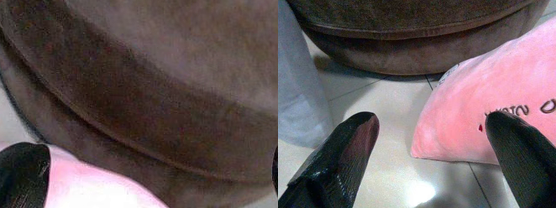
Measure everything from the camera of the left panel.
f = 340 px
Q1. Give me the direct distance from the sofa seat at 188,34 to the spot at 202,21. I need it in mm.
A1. 22

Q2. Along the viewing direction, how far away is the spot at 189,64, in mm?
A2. 330

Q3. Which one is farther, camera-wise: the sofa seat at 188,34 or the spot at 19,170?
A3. sofa seat at 188,34

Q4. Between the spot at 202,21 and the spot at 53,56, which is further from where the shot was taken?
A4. spot at 53,56

